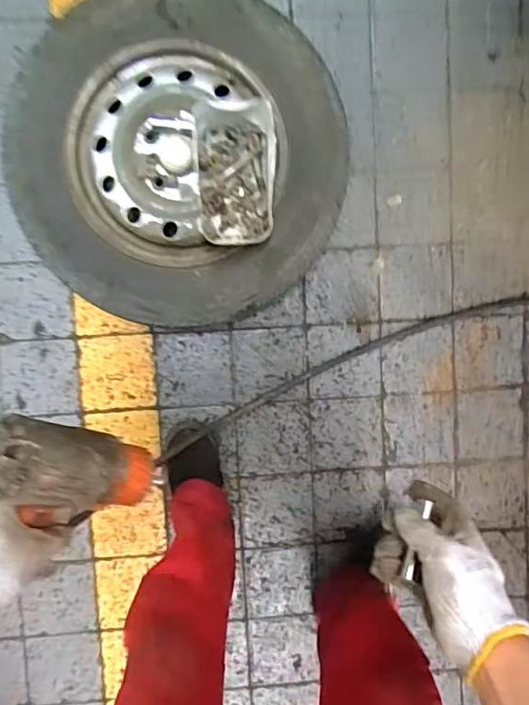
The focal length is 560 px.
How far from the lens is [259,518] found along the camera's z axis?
1180 millimetres

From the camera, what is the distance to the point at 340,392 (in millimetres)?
1168

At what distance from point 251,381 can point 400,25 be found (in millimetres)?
771

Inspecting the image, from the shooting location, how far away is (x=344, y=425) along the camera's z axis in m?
1.176

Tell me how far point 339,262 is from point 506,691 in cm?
85.1

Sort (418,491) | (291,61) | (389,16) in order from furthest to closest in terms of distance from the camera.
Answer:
(389,16) > (291,61) > (418,491)

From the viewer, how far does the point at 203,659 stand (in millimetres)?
730

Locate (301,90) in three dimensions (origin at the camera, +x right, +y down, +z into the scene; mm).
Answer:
(61, -432, 923)

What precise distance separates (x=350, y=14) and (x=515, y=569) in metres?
1.217

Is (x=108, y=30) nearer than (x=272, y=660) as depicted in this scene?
Yes

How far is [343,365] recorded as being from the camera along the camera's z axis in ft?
3.820

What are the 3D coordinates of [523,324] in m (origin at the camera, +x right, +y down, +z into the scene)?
(0.549, -0.060, 1.187)

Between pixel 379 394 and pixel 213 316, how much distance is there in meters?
0.401

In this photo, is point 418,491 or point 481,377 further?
point 481,377

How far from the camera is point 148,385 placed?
3.758 feet

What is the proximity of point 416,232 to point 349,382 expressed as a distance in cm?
33.8

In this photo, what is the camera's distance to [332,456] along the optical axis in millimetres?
1176

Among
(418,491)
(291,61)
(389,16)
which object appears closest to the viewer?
(418,491)

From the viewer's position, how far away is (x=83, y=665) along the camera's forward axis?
1194mm

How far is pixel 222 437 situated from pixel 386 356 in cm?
38.0

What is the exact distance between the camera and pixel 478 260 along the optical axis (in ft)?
3.807

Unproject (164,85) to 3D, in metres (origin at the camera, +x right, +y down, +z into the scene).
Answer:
(-0.171, -0.457, 0.956)
